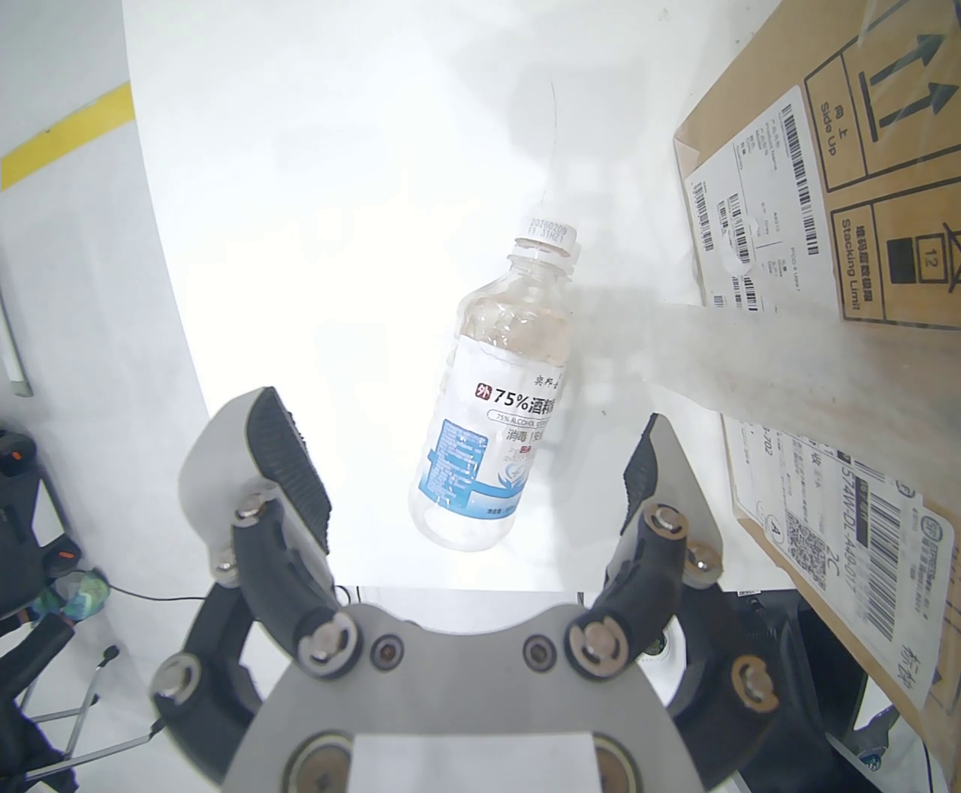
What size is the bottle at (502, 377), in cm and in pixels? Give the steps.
Real size: about 17.3 cm
Edge pixels: (456, 549), (545, 219)
Size in pixels = sqrt((545 - 456)^2 + (549 - 219)^2) = 342 px
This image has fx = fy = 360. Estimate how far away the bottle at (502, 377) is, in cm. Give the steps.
Distance = focal length * real size / size in pixels = 360 * 17.3 / 342 = 18.2 cm
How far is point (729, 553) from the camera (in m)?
0.24
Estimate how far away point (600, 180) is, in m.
0.20
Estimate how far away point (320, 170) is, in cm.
21.7
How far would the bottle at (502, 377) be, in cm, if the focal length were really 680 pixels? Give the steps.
Distance = focal length * real size / size in pixels = 680 * 17.3 / 342 = 34.4 cm
